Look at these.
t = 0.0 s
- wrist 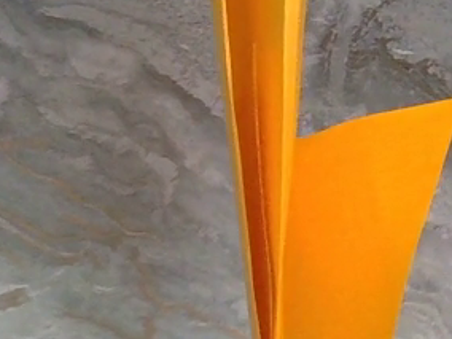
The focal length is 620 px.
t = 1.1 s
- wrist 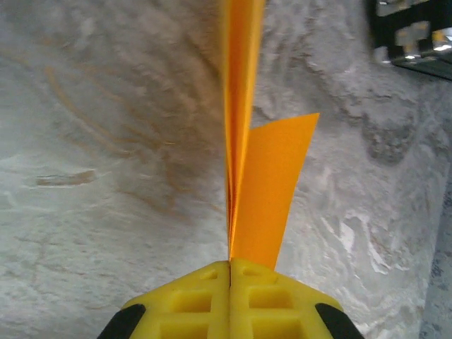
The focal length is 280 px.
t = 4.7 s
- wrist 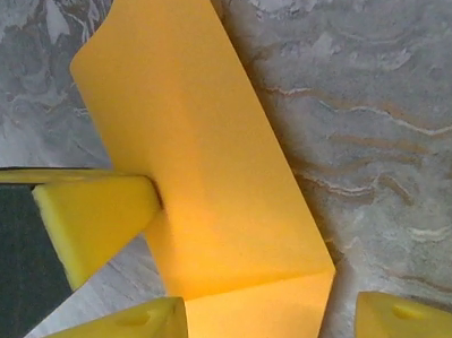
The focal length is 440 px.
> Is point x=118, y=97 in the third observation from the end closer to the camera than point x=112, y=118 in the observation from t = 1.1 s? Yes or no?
No
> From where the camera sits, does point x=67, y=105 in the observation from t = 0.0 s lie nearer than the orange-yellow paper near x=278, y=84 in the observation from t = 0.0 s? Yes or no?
No
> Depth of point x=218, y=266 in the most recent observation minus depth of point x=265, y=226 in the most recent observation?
23 mm
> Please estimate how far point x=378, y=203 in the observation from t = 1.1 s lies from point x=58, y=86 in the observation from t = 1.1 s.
300 mm
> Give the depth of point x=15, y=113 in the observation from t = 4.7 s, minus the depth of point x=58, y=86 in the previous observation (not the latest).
145 mm
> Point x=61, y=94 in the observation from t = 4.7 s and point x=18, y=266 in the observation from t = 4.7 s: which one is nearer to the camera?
Point x=18, y=266 in the observation from t = 4.7 s
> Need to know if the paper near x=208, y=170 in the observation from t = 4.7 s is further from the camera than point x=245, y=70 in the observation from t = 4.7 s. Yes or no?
Yes
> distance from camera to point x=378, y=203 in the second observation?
291 mm
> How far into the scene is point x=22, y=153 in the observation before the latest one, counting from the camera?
117 mm
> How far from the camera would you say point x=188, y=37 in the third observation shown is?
123 mm
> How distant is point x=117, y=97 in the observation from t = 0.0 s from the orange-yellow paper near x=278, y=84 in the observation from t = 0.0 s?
150 mm
